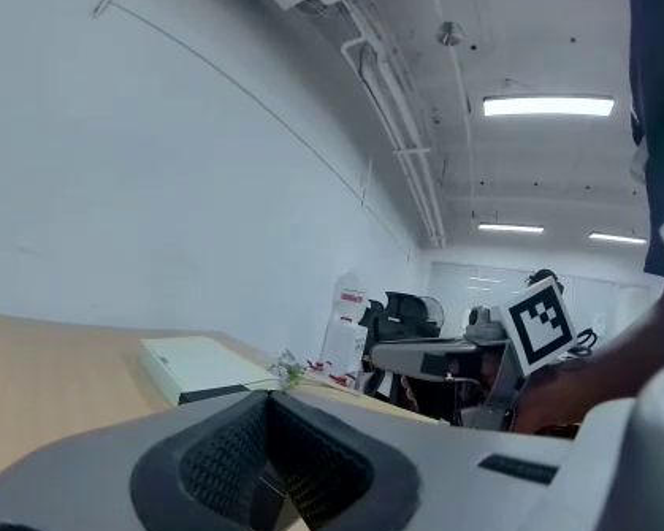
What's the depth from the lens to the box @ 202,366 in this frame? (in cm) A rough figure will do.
47 centimetres
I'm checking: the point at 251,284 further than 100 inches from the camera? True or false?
false
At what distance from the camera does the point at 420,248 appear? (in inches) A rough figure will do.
215 inches
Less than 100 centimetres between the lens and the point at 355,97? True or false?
false
